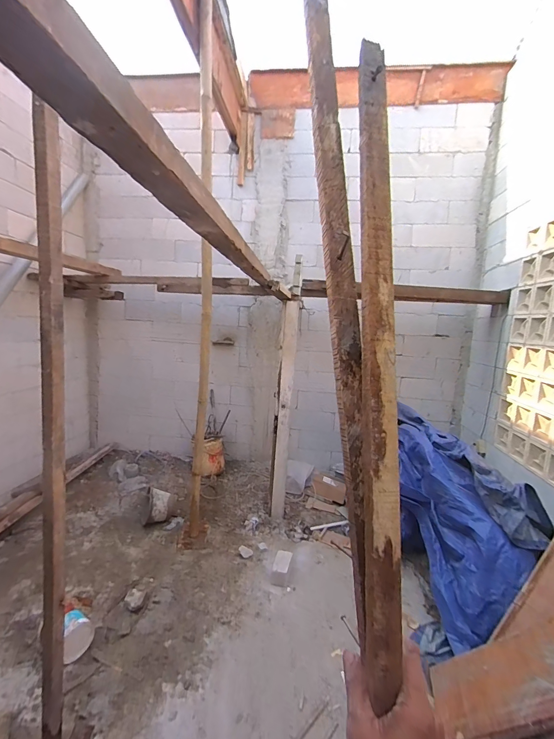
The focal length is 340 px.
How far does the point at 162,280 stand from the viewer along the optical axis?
8.769 feet

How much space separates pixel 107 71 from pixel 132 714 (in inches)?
82.70

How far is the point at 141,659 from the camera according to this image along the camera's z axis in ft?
5.291

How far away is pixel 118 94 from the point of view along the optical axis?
523 millimetres

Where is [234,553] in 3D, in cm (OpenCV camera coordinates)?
(-29.2, 126.6, 232.3)

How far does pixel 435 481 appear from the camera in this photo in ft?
7.255

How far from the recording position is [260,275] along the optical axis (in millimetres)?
2063

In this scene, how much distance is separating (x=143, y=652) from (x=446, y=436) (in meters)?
2.118

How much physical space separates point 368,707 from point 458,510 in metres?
2.076

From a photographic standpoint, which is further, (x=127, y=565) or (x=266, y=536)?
(x=266, y=536)

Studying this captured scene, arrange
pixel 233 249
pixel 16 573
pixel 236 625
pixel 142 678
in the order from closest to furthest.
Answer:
pixel 233 249
pixel 142 678
pixel 236 625
pixel 16 573

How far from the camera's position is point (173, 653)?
1.659 m

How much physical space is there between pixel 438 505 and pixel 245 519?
1.428m

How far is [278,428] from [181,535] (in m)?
1.049

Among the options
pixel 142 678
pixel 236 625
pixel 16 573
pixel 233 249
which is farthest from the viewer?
pixel 16 573

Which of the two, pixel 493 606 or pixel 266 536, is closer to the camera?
pixel 493 606

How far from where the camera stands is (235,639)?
175.8 centimetres

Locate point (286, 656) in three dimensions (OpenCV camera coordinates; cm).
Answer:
(5.0, 142.6, 168.2)

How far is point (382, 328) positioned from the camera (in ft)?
1.082

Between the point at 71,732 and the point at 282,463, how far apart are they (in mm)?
1791

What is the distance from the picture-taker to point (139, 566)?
2.165 metres

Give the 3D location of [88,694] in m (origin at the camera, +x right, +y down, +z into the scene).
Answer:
(-0.811, 1.399, 1.455)
